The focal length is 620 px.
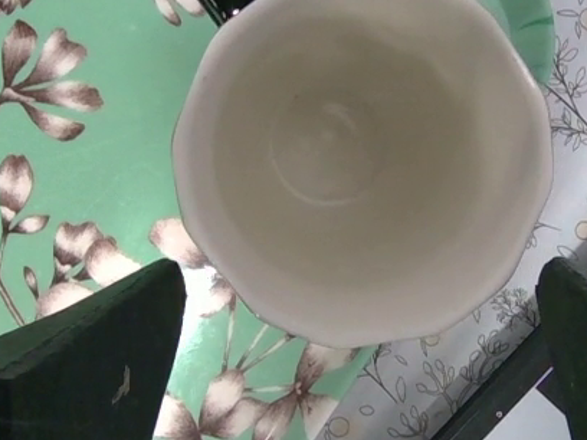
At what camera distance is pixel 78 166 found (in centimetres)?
24.4

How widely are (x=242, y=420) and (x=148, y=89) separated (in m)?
0.138

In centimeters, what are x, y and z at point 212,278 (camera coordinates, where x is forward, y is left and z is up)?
(25.3, 3.1, -2.3)

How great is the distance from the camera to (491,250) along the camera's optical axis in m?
0.142

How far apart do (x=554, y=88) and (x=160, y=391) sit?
199 mm

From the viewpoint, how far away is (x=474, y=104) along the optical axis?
0.144 meters

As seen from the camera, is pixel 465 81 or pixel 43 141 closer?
pixel 465 81

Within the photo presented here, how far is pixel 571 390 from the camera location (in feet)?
0.403

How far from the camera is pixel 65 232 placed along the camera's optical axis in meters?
0.248

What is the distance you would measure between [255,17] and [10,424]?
0.088 metres

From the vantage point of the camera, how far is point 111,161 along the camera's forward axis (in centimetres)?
24.4

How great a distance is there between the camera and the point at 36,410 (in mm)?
89

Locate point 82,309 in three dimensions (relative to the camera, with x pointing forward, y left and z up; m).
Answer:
(0.113, 0.036, -0.015)

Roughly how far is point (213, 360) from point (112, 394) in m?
0.147

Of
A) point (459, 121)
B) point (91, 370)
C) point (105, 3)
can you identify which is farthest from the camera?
point (105, 3)

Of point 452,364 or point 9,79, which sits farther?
point 452,364

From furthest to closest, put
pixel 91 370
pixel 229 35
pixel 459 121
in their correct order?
1. pixel 459 121
2. pixel 229 35
3. pixel 91 370

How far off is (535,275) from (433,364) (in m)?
0.059

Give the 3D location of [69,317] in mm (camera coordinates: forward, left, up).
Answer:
(110, 37, -16)

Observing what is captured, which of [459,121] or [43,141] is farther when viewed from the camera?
[43,141]

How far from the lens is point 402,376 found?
26.6 centimetres

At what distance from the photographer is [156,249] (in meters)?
0.250

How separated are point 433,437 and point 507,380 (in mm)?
42
